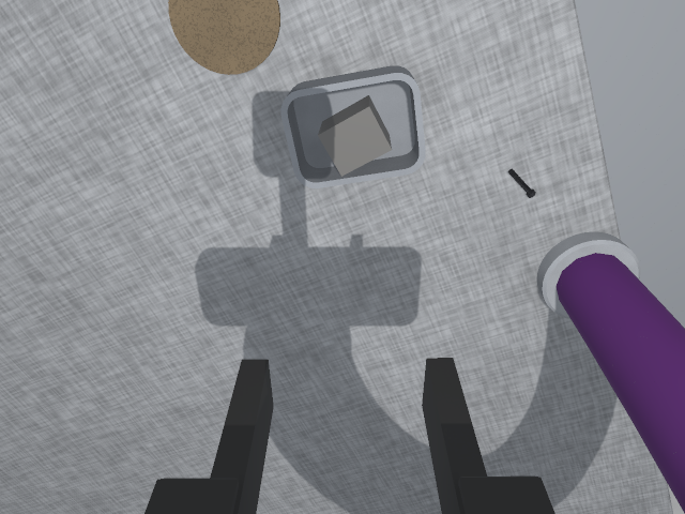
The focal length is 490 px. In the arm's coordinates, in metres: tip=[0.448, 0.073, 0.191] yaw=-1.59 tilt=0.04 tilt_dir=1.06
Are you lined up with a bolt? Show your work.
Bolt: pixel (522, 184)
Spot straight below the gripper: (357, 145)
Offset right in the image ≈ 0.146 m
Offset up in the image ≈ -0.048 m
Image right, in the arm's axes = (cos(yaw), sin(yaw)) = (cos(-1.59), sin(-1.59)) = (-0.019, -1.000)
Image up, in the arm's axes = (-sin(yaw), cos(yaw)) = (1.000, -0.019)
Move = offset right · image right + offset up · image up = 0.146 · (-0.019, -1.000) + (-0.048) · (1.000, -0.019) = (-0.051, -0.145) m
Target = tip + move = (0.448, 0.073) + (-0.051, -0.145) = (0.397, -0.072) m
Length of the move = √((-0.051)² + (-0.145)²) = 0.154 m
Lined up (within 0.02 m)? 0.154 ≥ 0.02, so no
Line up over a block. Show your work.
Block: pixel (354, 136)
Spot straight below the gripper: (357, 145)
Offset right in the image ≈ -0.003 m
Offset up in the image ≈ 0.007 m
Image right, in the arm's axes = (cos(yaw), sin(yaw)) = (cos(-1.59), sin(-1.59)) = (-0.019, -1.000)
Image up, in the arm's axes = (-sin(yaw), cos(yaw)) = (1.000, -0.019)
Move = offset right · image right + offset up · image up = -0.003 · (-0.019, -1.000) + 0.007 · (1.000, -0.019) = (0.007, 0.003) m
Target = tip + move = (0.448, 0.073) + (0.007, 0.003) = (0.455, 0.076) m
Length of the move = √(0.007² + 0.003²) = 0.008 m
Lined up already (within 0.02 m)? 0.008 < 0.02, so yes
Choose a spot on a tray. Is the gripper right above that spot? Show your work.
Tray: pixel (332, 103)
Spot straight below the gripper: (357, 145)
Offset right in the image ≈ -0.022 m
Offset up in the image ≈ 0.023 m
Image right, in the arm's axes = (cos(yaw), sin(yaw)) = (cos(-1.59), sin(-1.59)) = (-0.019, -1.000)
Image up, in the arm's axes = (-sin(yaw), cos(yaw)) = (1.000, -0.019)
Move = offset right · image right + offset up · image up = -0.022 · (-0.019, -1.000) + 0.023 · (1.000, -0.019) = (0.023, 0.022) m
Target = tip + move = (0.448, 0.073) + (0.023, 0.022) = (0.471, 0.095) m
Length of the move = √(0.023² + 0.022²) = 0.032 m
Lined up (within 0.02 m)? 0.032 ≥ 0.02, so no
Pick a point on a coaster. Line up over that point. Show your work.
Coaster: pixel (226, 32)
Spot straight below the gripper: (357, 145)
Offset right in the image ≈ -0.106 m
Offset up in the image ≈ 0.078 m
Image right, in the arm's axes = (cos(yaw), sin(yaw)) = (cos(-1.59), sin(-1.59)) = (-0.019, -1.000)
Image up, in the arm's axes = (-sin(yaw), cos(yaw)) = (1.000, -0.019)
Move = offset right · image right + offset up · image up = -0.106 · (-0.019, -1.000) + 0.078 · (1.000, -0.019) = (0.080, 0.105) m
Target = tip + move = (0.448, 0.073) + (0.080, 0.105) = (0.528, 0.178) m
Length of the move = √(0.080² + 0.105²) = 0.132 m
Lined up already (within 0.02 m)? 0.132 ≥ 0.02, so no
